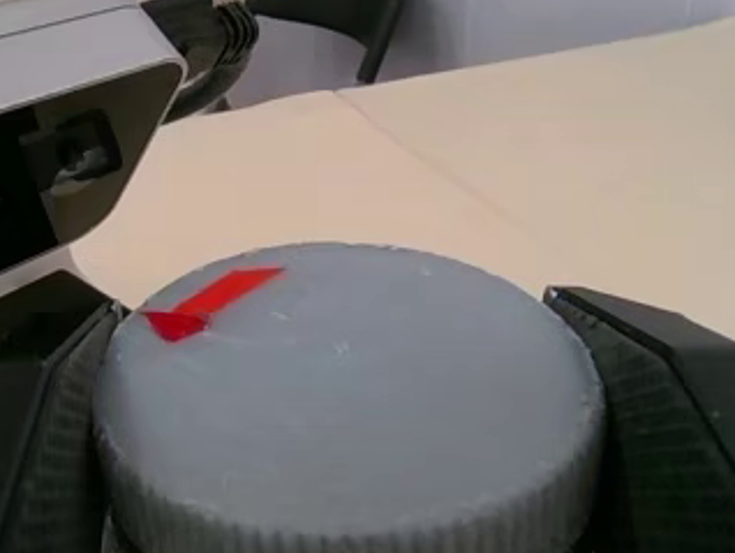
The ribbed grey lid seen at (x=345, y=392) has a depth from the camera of 8 cm.
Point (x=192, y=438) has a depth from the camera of 8 cm.
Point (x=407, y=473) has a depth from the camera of 8 cm.
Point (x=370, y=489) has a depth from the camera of 7 cm.
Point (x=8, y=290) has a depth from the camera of 14 cm.
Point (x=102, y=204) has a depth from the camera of 13 cm.
